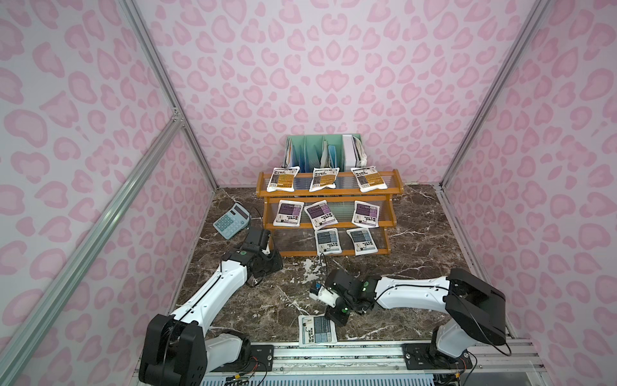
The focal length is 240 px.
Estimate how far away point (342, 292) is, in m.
0.671
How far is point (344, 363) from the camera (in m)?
0.743
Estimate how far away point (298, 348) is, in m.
0.782
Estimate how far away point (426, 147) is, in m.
1.118
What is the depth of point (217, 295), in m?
0.490
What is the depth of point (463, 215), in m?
1.146
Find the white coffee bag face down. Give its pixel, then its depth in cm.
(283, 179), 81.9 cm
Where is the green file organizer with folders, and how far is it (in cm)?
(345, 152), 98.0 cm
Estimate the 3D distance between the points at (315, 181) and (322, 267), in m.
0.353
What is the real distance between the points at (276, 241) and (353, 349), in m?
0.502
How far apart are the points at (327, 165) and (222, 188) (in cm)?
59.8
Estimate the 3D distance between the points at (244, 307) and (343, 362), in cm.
37.9
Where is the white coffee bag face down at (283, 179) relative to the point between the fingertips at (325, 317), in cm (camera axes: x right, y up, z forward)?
-14.2, 46.8, 0.5
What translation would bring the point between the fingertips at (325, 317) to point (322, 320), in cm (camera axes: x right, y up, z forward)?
-1.0, -0.9, -0.3
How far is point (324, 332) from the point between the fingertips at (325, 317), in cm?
4.8
